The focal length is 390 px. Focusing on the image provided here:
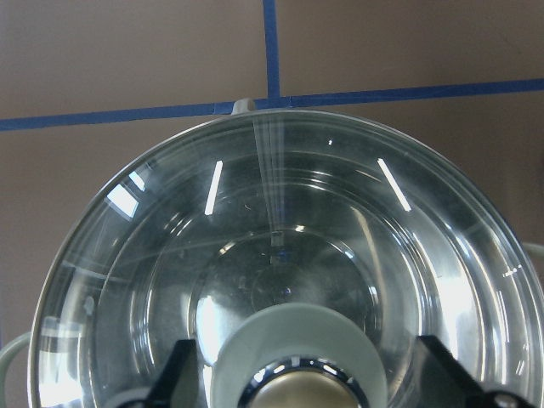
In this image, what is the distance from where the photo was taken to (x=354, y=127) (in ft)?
0.618

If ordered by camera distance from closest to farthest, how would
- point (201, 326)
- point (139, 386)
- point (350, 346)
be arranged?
point (350, 346), point (139, 386), point (201, 326)

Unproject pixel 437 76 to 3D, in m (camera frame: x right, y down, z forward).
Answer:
(0.133, -0.104, 0.325)

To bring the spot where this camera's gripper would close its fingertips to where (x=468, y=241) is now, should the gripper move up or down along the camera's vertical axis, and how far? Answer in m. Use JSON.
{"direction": "up", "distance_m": 0.040}

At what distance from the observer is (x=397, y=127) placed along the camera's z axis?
32.3cm

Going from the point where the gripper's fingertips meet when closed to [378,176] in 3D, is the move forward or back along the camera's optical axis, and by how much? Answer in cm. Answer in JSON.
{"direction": "forward", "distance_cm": 4.4}

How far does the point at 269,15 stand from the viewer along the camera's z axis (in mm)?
329

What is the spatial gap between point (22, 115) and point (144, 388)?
243mm

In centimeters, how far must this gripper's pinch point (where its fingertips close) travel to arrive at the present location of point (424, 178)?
9.9

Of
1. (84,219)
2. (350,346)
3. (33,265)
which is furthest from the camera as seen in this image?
(33,265)

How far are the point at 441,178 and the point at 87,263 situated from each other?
0.177 metres

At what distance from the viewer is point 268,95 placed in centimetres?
32.5

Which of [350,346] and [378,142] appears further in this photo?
[378,142]

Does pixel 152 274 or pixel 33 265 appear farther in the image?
pixel 33 265

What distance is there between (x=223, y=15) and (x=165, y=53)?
5.8cm

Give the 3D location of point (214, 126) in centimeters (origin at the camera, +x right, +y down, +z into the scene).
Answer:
(-3.0, -3.6, 19.0)

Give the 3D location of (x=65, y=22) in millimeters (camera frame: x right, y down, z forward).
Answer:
(-178, -151, 329)

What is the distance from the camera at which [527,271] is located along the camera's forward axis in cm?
17.9

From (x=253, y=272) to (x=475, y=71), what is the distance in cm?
24.5

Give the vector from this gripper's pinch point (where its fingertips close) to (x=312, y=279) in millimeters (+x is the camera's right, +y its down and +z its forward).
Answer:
(14, -6, 114)

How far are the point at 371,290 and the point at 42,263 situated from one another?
260mm

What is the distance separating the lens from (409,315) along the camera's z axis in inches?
9.90

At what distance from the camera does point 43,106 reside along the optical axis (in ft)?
1.068

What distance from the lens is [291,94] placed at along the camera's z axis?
325 mm

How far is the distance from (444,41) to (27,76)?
34.9cm

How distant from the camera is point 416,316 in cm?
24.7

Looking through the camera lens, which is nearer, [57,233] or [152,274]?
[152,274]
